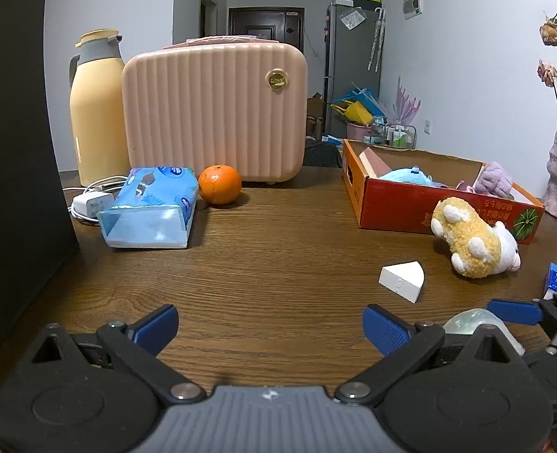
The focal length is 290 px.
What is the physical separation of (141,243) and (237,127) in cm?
22.8

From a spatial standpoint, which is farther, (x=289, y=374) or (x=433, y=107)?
(x=433, y=107)

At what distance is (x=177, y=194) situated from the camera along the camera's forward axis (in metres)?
0.31

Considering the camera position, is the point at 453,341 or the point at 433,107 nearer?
the point at 453,341

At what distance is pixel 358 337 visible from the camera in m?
0.21

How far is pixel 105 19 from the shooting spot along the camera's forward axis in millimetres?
1865

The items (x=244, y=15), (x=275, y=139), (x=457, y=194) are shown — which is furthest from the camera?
(x=244, y=15)

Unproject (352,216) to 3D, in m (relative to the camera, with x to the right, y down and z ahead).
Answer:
(0.104, -0.014, 0.397)

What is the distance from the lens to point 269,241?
33.3cm

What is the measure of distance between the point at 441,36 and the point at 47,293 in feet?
6.81

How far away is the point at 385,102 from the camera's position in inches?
97.93

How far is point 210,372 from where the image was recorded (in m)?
0.18

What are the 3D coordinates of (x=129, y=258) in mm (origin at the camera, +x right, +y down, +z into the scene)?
(-167, 35, 293)

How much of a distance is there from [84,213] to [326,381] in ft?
1.23

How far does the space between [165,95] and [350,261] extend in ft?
1.18

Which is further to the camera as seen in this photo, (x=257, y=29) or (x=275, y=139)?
(x=257, y=29)

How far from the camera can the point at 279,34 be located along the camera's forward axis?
3.82 m

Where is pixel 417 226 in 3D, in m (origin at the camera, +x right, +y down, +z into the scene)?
(0.185, -0.001, 0.356)

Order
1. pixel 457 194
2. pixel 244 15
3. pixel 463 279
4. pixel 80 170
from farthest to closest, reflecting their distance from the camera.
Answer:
pixel 244 15
pixel 80 170
pixel 457 194
pixel 463 279

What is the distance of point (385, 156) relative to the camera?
1.746 feet

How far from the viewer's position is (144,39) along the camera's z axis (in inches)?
79.70

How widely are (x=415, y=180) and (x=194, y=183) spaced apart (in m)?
0.28

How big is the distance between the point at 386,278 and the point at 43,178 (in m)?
0.37
